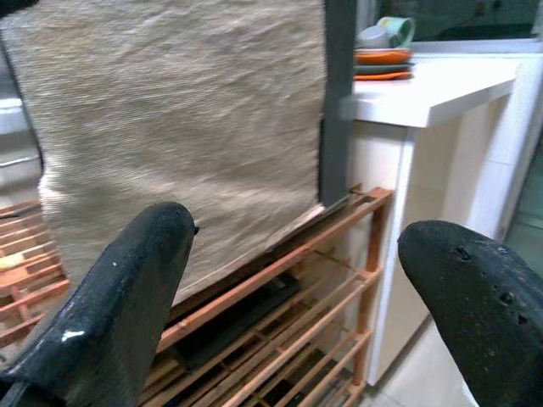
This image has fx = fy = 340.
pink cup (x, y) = not visible
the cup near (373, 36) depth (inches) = 36
